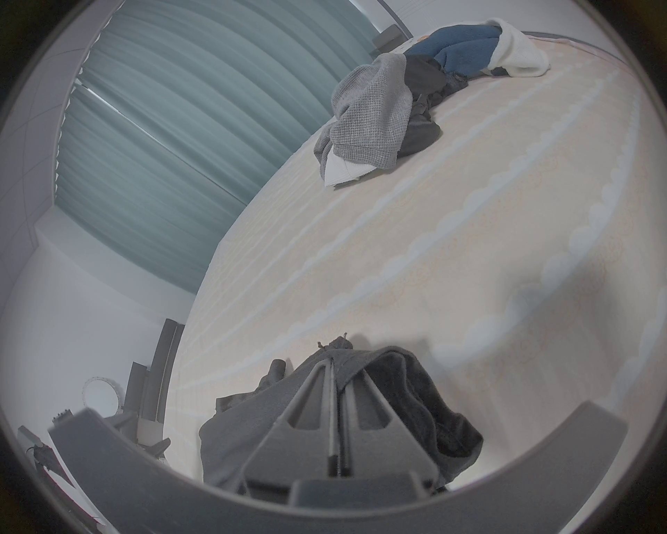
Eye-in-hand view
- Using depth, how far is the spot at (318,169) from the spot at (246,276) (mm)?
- 297 millimetres
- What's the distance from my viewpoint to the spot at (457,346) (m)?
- 0.083 metres
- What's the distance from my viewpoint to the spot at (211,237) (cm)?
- 161.5 centimetres
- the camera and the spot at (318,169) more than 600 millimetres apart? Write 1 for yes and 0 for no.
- 0
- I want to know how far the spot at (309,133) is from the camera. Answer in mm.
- 1158 millimetres
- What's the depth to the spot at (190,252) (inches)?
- 65.6 inches
